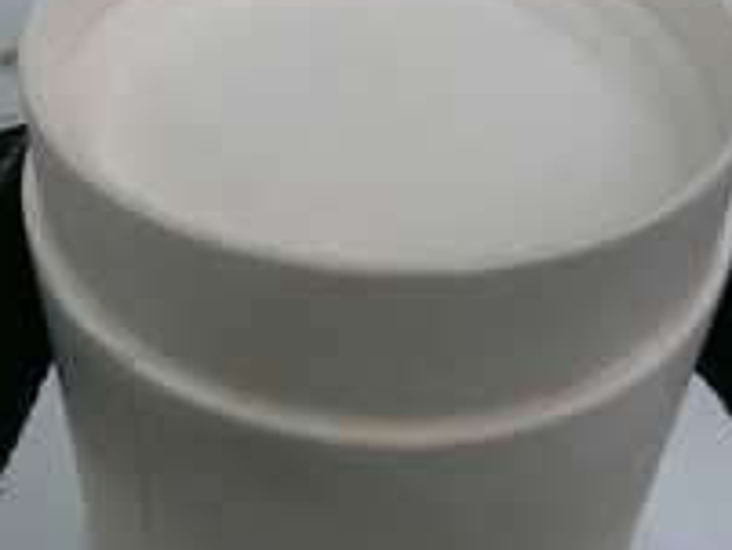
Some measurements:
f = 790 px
### Camera-to-spot at (580, 154) range?
[A] 0.109 m [B] 0.047 m [C] 0.072 m
[C] 0.072 m

### How far away does the spot at (693, 315) sit from the point where this was shot?
[A] 0.047 m [B] 0.030 m [C] 0.073 m
[C] 0.073 m

### What's the camera's distance to the spot at (555, 118)?
[A] 0.008 m [B] 0.074 m [C] 0.017 m [D] 0.035 m
[B] 0.074 m

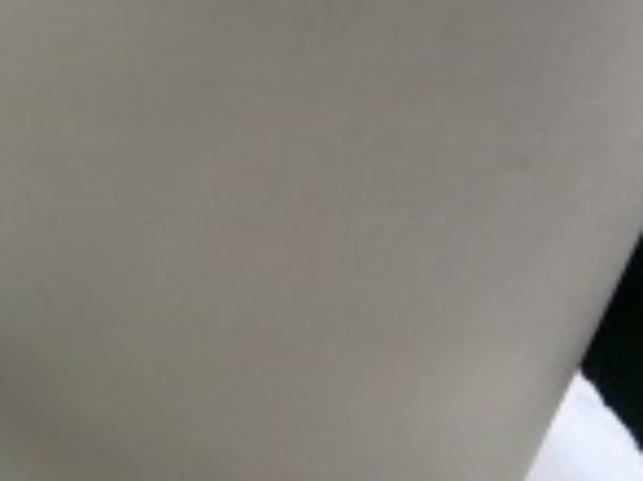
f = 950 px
### Camera-to-spot at (67, 251) range?
[A] 0.034 m [B] 0.060 m
[B] 0.060 m

### How far away does the spot at (597, 426) sit from the point where this was shot?
[A] 0.227 m [B] 0.487 m [C] 1.045 m [D] 0.106 m
[A] 0.227 m

### What's the camera's distance to the spot at (566, 229)?
[A] 0.032 m [B] 0.015 m [C] 0.067 m [D] 0.007 m
[C] 0.067 m

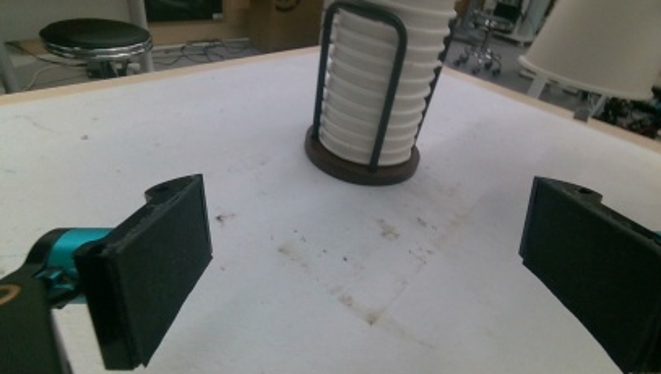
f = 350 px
### Camera-to-spot at (163, 56) range?
[A] 2.265 m [B] 4.828 m [C] 10.290 m [D] 21.932 m
[A] 2.265 m

### How far away does the spot at (392, 163) sit from the point where this was shot?
[A] 0.427 m [B] 0.301 m
[B] 0.301 m

### What's the camera's distance to the spot at (629, 156)?
[A] 0.202 m [B] 0.425 m
[B] 0.425 m

